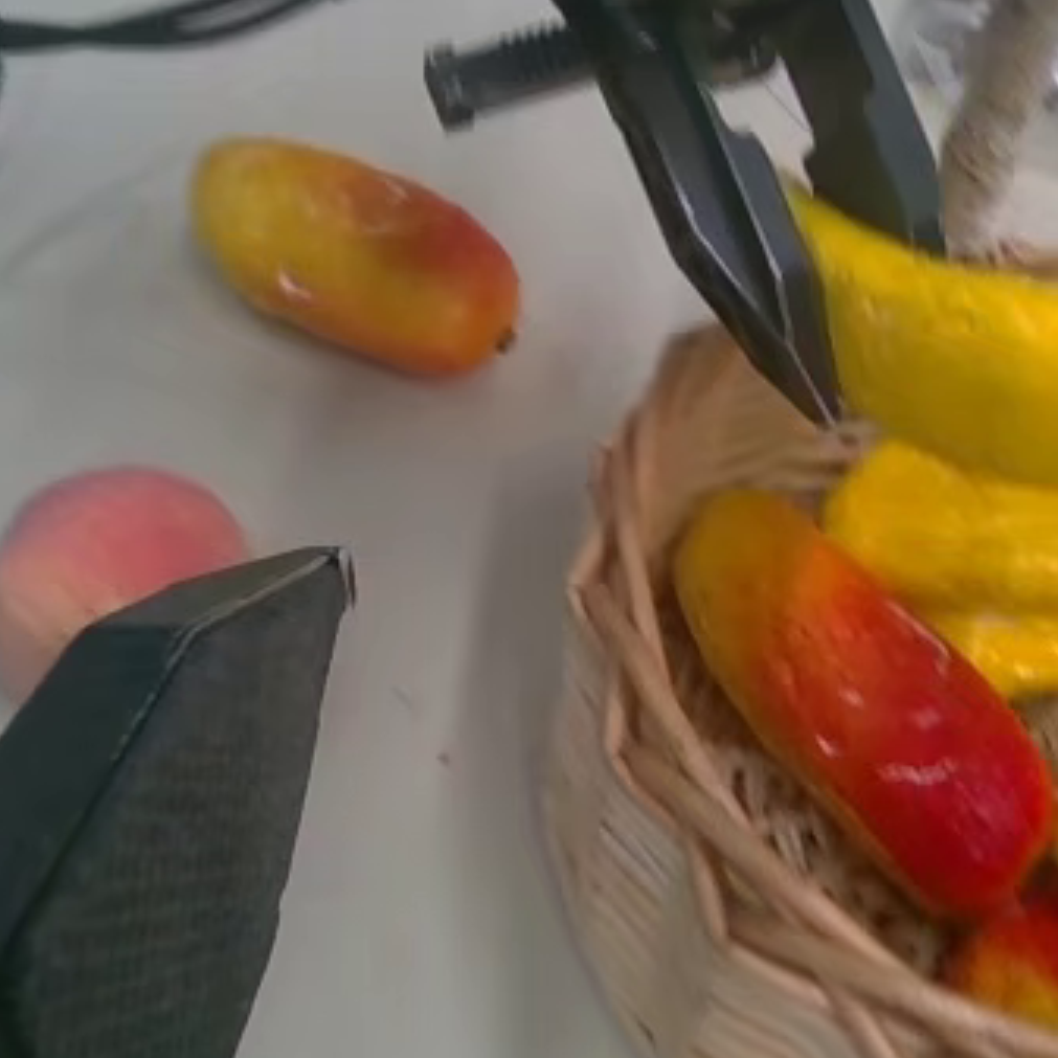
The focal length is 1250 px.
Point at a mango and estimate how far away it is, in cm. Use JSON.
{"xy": [849, 689], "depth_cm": 25.8}
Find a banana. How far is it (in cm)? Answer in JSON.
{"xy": [1031, 381], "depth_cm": 18.4}
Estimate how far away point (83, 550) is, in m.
0.25
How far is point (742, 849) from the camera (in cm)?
17.6
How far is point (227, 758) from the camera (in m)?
0.07
